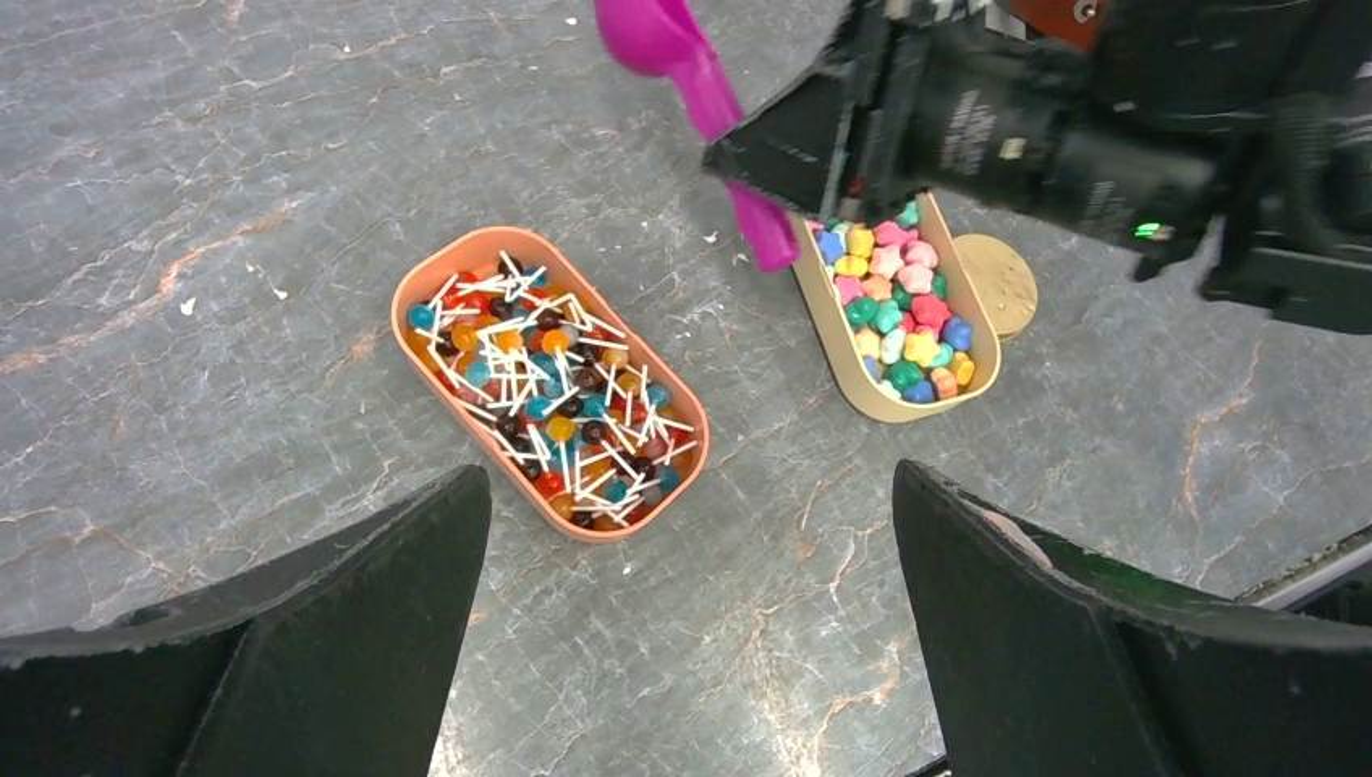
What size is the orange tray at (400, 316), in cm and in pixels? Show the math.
Physical size ~ 19.3 cm
Opposite edges: (437, 252), (667, 508)
Size in the image = sqrt((667 - 437)**2 + (508 - 252)**2) = 344 px
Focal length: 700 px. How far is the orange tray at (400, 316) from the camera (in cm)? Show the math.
Depth = focal length * physical size / size in the image = 700 * 19.3 / 344 = 39.3 cm
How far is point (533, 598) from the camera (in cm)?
37.8
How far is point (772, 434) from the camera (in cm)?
44.0
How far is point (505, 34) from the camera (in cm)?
50.0
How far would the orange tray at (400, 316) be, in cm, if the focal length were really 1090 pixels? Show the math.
Depth = focal length * physical size / size in the image = 1090 * 19.3 / 344 = 61.2 cm
